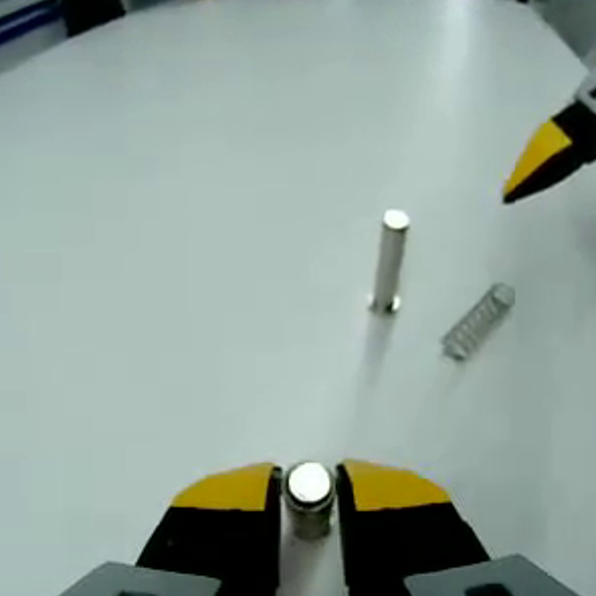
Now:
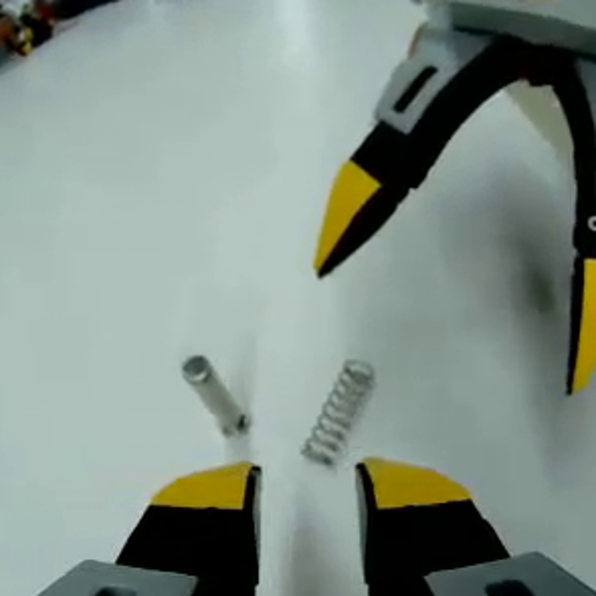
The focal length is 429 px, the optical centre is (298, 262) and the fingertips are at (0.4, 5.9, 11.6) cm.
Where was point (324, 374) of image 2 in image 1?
[468, 295]
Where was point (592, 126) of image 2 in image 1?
out of view
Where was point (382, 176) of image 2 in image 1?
[574, 137]
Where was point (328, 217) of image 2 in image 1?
[524, 156]
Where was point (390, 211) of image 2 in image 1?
[574, 168]
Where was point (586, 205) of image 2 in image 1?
out of view
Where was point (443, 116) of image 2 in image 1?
out of view
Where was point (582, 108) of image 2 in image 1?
out of view
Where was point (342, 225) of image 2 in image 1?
[536, 163]
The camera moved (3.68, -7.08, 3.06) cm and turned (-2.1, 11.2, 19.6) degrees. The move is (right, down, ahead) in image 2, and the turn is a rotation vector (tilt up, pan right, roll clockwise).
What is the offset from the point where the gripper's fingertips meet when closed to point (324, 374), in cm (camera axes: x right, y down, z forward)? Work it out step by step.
Same point in image 1: (468, 295)
Lens distortion: small
Corrected for the turn = (468, 295) rotated by (2.1, -11.2, -19.6) degrees = (377, 236)
Parallax in y = 236 - 374 = -138 px
Pixels from centre = 236 - 262 = -26 px
Depth = (focal length * move down - pixels from centre * move ahead) / parallax = (429 * (-7.08) - (-26) * 3.06) / (-138) = (-3037.32 - (-79.56)) / (-138) = -2957.76 / (-138) = 21.4 cm
Right of the camera: about 1.3 cm
Down from the camera: about 5.8 cm
From the fingertips = (right, down, depth) - fingertips = (1.3, 5.8, 21.4) - (0.4, 5.9, 11.6) = (0.9, -0.1, 9.8) cm
Between the fingers? no
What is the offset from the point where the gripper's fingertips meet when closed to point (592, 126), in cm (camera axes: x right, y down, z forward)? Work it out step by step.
Same point in image 1: out of view, so can't triangulate
Depth by eye: about 12.7 cm
Right of the camera: about 11.0 cm
Down from the camera: about -5.1 cm
From the fingertips = (right, down, depth) - fingertips = (11.0, -5.1, 12.7) - (0.4, 5.9, 11.6) = (10.6, -11.0, 1.1) cm
Between the fingers? no
